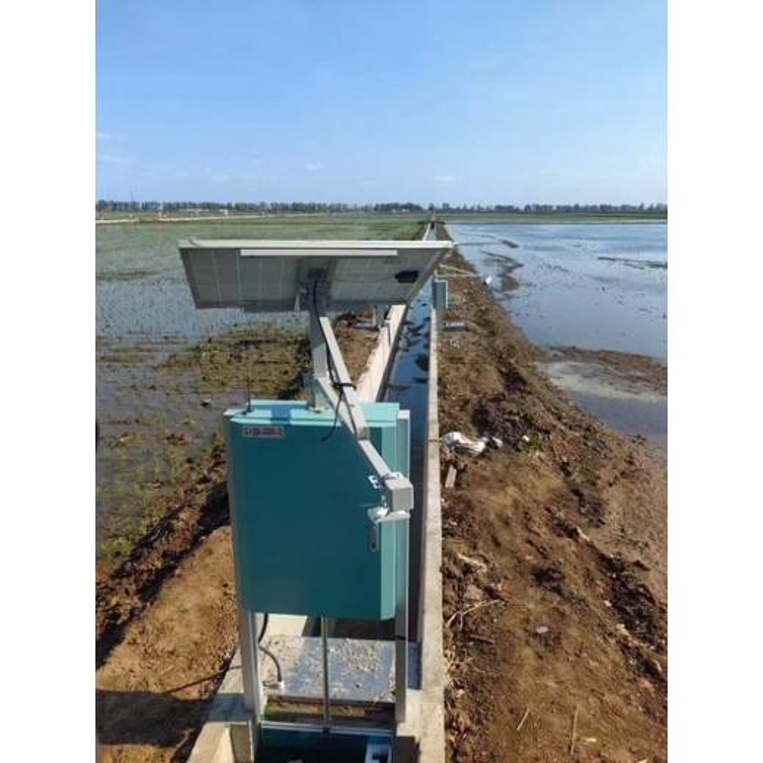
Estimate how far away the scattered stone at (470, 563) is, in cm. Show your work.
Endpoints: (456, 553), (486, 570)
Real span ~ 28.0 cm
Span in pixels = sqrt((486 - 456)**2 + (570 - 553)**2) = 34 px
Focal length ~ 630 px
Depth = focal length * real span / span in pixels = 630 * 28.0 / 34 = 518.8 cm
